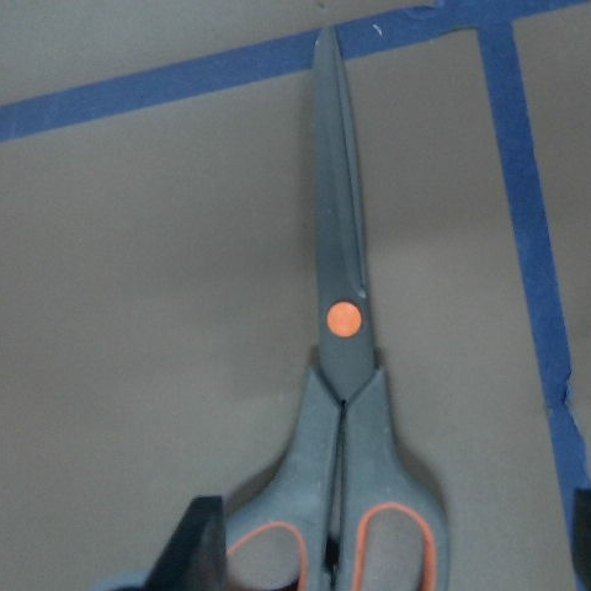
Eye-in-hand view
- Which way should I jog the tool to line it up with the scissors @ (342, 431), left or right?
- The scissors @ (342, 431) lies to the gripper's left.
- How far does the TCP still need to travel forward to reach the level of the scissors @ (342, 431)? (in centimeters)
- Depth-wise, along the approach, the scissors @ (342, 431) lies in front of the fingers by 1.3 centimeters.
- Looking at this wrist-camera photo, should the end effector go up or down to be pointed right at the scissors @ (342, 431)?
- For the jaws to point directly at the scissors @ (342, 431), the camera frame direction is up.
